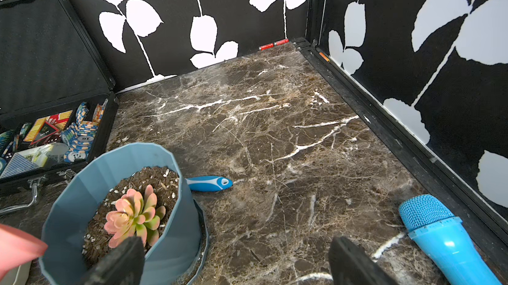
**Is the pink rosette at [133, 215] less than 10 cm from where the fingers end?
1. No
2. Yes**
1

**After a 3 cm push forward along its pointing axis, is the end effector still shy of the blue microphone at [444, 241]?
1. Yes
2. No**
1

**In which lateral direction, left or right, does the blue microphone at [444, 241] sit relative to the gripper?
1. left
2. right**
2

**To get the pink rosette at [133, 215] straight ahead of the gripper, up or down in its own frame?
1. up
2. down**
2

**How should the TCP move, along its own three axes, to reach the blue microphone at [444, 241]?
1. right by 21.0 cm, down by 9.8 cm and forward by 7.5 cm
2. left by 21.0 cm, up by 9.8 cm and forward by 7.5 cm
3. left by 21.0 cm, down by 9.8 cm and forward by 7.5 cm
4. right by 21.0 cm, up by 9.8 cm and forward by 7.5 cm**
1

